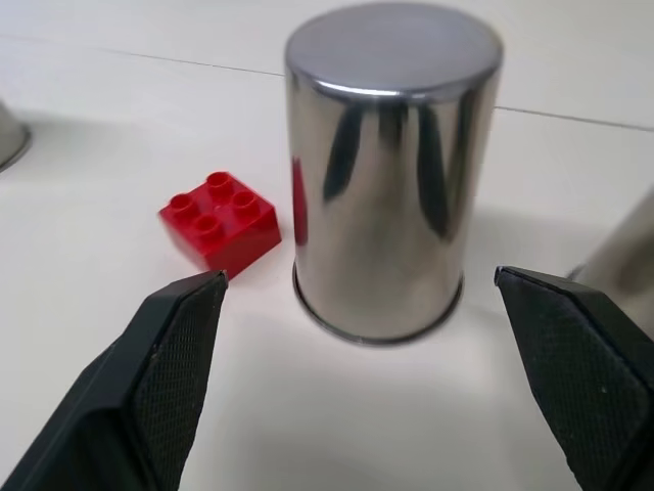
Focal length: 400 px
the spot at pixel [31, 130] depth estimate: 22.6 cm.
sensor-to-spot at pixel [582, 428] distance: 6.9 cm.
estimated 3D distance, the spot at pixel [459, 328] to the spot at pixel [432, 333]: 0.9 cm.
